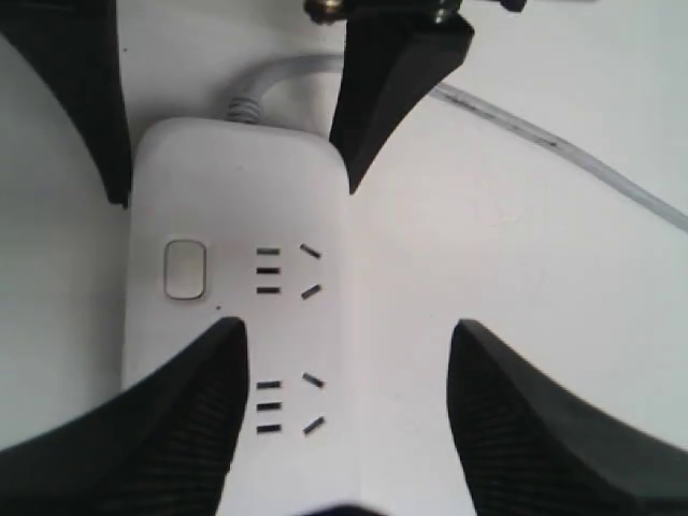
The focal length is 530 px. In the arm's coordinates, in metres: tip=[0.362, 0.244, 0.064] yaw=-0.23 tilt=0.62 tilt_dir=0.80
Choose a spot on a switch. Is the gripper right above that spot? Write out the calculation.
Switch: at (185, 255)
Spot straight below the gripper: (292, 368)
Offset right in the picture ≈ -0.033 m
Offset up in the picture ≈ 0.033 m
Picture right, in the arm's axes = (cos(yaw), sin(yaw)) = (cos(-0.23), sin(-0.23)) = (0.974, -0.228)
Picture up, in the arm's axes = (-sin(yaw), cos(yaw)) = (0.228, 0.974)
Move = offset right * picture right + offset up * picture up = -0.033 * (0.974, -0.228) + 0.033 * (0.228, 0.974) = (-0.025, 0.040) m
Goal = tip + move = (0.362, 0.244) + (-0.025, 0.040) = (0.337, 0.284) m
Length of the move = sqrt((-0.025)^2 + 0.040^2) = 0.047 m
Lined up (within 0.02 m)? 0.047 >= 0.02, so no
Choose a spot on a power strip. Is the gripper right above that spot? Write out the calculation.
Power strip: at (240, 217)
Spot straight below the gripper: (292, 368)
Offset right in the picture ≈ -0.018 m
Offset up in the picture ≈ 0.046 m
Picture right, in the arm's axes = (cos(yaw), sin(yaw)) = (cos(-0.23), sin(-0.23)) = (0.974, -0.228)
Picture up, in the arm's axes = (-sin(yaw), cos(yaw)) = (0.228, 0.974)
Move = offset right * picture right + offset up * picture up = -0.018 * (0.974, -0.228) + 0.046 * (0.228, 0.974) = (-0.007, 0.049) m
Goal = tip + move = (0.362, 0.244) + (-0.007, 0.049) = (0.355, 0.293) m
Length of the move = sqrt((-0.007)^2 + 0.049^2) = 0.049 m
Lined up (within 0.02 m)? 0.049 >= 0.02, so no
